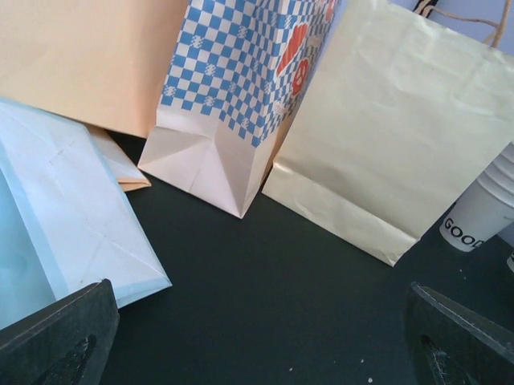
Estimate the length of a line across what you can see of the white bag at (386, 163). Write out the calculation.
True size ≈ 26.4 cm
Edge pixels: (350, 241), (449, 30)
Size in the image = √((449 − 350)² + (241 − 30)²) = 233 px
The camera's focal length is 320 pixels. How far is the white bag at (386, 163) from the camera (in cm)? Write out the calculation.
Depth = focal length × true size / size in the image = 320 × 26.4 / 233 = 36.3 cm
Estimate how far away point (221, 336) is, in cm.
27.3
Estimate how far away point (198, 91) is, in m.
0.352
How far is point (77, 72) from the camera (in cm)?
31.0
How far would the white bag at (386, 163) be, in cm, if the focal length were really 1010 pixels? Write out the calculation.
Depth = focal length × true size / size in the image = 1010 × 26.4 / 233 = 114.4 cm
